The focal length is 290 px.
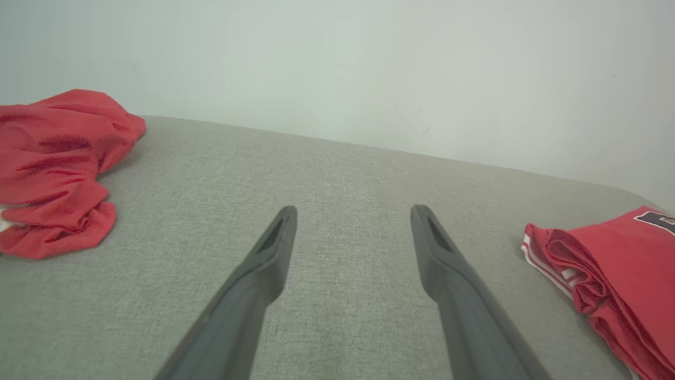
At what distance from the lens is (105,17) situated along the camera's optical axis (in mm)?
497

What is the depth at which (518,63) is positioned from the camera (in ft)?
1.853

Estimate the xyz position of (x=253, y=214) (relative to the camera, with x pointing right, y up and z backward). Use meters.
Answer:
(-0.075, -0.022, -0.256)

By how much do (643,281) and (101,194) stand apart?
1.528 feet

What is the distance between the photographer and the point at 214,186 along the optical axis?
0.932ft

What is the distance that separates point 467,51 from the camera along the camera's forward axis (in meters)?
0.552

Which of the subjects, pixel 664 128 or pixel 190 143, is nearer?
pixel 190 143

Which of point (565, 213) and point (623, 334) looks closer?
point (623, 334)

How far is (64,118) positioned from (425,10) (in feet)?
1.792

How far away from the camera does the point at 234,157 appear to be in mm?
342

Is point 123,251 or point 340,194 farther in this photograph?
point 340,194

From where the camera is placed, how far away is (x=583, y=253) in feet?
0.754

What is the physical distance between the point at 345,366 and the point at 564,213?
14.46 inches

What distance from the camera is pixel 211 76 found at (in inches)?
21.76

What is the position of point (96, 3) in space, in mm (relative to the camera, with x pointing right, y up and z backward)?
(-408, 315, -486)

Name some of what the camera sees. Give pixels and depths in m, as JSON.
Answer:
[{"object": "crumpled cloth", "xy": [40, 166], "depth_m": 0.235}, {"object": "garment", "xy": [637, 276], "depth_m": 0.217}]

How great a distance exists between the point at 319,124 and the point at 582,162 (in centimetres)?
66.6

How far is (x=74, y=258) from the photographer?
0.194 metres
